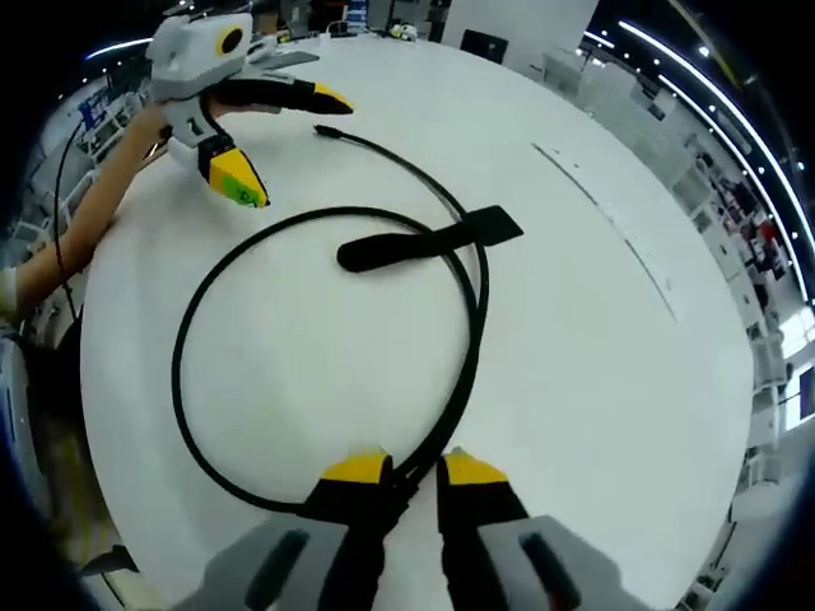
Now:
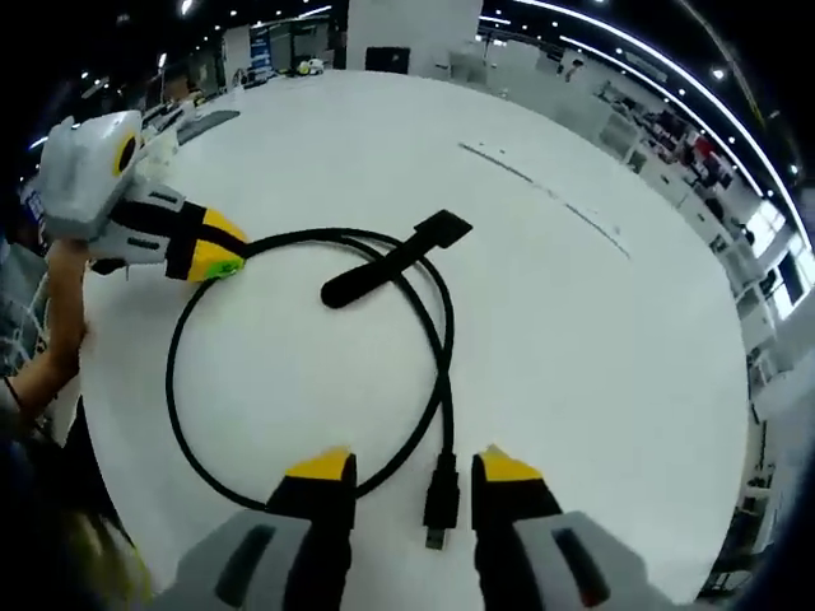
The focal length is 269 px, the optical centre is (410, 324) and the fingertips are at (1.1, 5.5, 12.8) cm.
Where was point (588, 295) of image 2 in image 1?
[620, 343]
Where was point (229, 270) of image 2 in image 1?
[247, 201]
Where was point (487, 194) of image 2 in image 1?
[549, 203]
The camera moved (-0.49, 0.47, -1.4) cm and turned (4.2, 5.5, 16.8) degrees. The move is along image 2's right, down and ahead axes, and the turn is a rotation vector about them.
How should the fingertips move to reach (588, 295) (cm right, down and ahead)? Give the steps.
Match in image 1: (620, 343)
Lens distortion: too large to triangulate
Depth ≈ 20.6 cm
Right of the camera ≈ 16.3 cm
Down from the camera ≈ -2.6 cm
From the fingertips = (right, down, depth) − fingertips = (16.3, -2.6, 20.6) − (1.1, 5.5, 12.8) = (15.2, -8.1, 7.8) cm
If I closed now, would that point be between the fingertips? no
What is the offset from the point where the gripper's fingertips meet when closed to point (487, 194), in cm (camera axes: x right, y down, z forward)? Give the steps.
Match in image 1: (549, 203)
Lens distortion: too large to triangulate
Depth ≈ 26.3 cm
Right of the camera ≈ 8.4 cm
Down from the camera ≈ -14.4 cm
From the fingertips = (right, down, depth) − fingertips = (8.4, -14.4, 26.3) − (1.1, 5.5, 12.8) = (7.3, -19.9, 13.5) cm
If I closed now, would that point be between the fingertips? no
